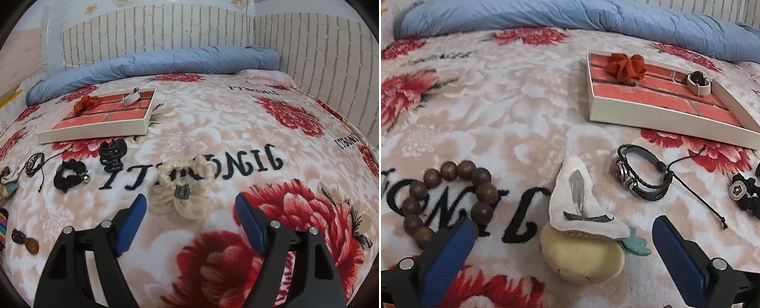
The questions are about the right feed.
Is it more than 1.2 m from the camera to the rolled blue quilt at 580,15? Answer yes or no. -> no
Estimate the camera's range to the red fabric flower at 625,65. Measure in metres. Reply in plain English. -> The depth is 0.363 m.
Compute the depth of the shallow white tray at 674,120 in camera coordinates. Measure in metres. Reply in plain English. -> 0.259 m or so.
